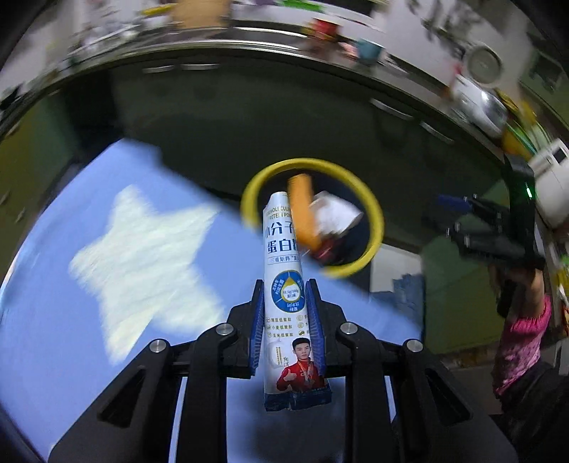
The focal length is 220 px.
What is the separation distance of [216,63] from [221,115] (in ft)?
0.70

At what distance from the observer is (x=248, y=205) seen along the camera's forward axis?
1.107ft

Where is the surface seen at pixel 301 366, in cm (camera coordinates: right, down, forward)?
(0.9, 6.1, 8.9)

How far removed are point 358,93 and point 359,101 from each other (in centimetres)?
2.6

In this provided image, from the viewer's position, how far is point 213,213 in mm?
271

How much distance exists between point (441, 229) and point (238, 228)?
0.24m

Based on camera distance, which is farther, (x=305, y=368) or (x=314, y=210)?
(x=314, y=210)

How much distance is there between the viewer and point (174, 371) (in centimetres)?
6.2

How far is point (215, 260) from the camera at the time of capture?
0.24 meters

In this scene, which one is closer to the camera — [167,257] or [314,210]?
[167,257]

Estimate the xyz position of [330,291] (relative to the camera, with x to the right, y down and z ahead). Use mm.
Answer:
(56, 65, 244)

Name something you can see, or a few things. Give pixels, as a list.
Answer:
- blue-clothed bench (64,321)

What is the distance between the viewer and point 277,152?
80.5 cm

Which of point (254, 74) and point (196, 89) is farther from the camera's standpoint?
point (196, 89)

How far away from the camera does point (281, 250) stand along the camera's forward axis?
0.12 metres

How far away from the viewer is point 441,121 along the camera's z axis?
0.49 metres

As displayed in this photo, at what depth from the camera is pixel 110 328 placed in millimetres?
176

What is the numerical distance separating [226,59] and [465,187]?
3.292ft
